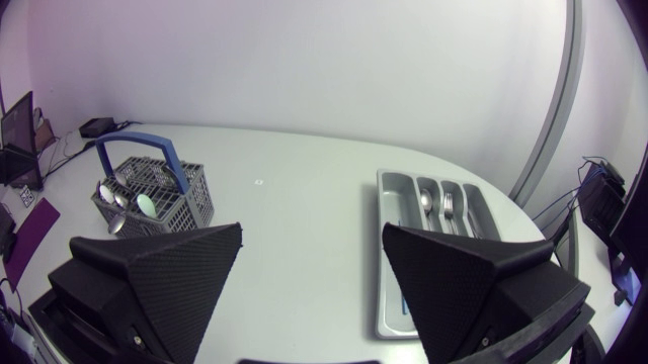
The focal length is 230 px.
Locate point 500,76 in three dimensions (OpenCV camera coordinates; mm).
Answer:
(618, -313, 529)

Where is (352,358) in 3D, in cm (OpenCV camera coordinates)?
(5.3, 26.1, 23.7)

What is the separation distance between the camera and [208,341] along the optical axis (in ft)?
0.777

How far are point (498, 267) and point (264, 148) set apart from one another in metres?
0.670

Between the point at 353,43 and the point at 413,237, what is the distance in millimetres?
633

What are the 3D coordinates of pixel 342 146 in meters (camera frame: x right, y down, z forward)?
(0.087, -0.075, 0.706)

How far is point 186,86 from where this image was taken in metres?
0.704

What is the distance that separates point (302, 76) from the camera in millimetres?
654

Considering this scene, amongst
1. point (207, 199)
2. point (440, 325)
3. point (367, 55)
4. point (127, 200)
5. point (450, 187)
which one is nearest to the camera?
point (440, 325)

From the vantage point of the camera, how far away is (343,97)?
0.678 metres

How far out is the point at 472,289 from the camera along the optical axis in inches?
1.73

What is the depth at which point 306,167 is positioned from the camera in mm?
604

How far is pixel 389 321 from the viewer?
0.927 ft

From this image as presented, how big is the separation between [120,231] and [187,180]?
17.8 centimetres

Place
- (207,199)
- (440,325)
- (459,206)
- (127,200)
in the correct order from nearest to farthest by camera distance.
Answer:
(440,325), (127,200), (207,199), (459,206)

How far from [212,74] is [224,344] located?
0.748 m

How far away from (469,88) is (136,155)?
44.38 inches

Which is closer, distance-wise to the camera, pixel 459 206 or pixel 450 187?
pixel 459 206

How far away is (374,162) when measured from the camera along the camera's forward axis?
640 millimetres

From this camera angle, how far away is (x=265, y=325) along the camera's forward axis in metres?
0.275

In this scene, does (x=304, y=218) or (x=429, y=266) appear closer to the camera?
(x=429, y=266)

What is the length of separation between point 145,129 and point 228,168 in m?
0.540

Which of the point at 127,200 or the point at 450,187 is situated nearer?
the point at 127,200
